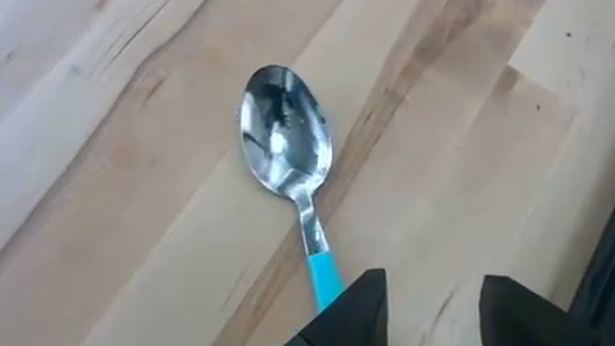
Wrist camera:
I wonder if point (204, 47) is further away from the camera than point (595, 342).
yes
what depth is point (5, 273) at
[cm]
22.4
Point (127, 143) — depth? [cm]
24.0
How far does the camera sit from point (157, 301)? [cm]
21.8
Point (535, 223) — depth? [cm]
22.3
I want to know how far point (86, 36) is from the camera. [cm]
25.7
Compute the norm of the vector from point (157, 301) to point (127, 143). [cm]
7.2
